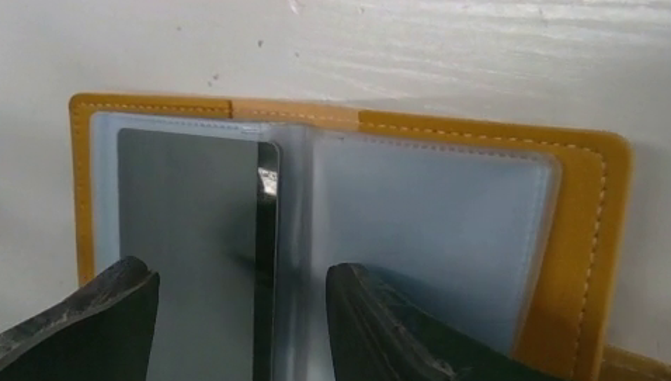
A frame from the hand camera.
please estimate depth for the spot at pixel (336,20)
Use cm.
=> 15.6 centimeters
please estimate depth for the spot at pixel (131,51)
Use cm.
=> 18.4 centimeters
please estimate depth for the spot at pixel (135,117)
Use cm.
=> 17.2 centimeters
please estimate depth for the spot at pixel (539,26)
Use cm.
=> 13.8 centimeters
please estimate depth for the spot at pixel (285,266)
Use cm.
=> 15.9 centimeters
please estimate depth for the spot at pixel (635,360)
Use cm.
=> 14.2 centimeters
